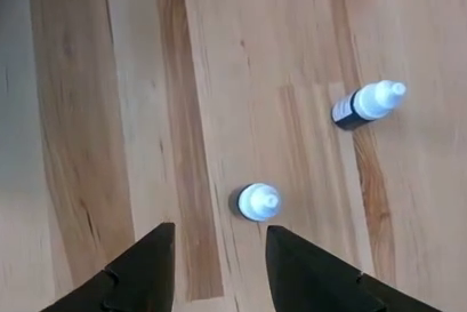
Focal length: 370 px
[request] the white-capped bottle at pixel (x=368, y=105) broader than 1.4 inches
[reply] no
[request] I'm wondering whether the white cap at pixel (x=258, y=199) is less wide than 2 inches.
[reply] yes
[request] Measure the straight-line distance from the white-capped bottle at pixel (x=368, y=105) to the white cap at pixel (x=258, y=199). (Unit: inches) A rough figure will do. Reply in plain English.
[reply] Estimated: 3 inches.
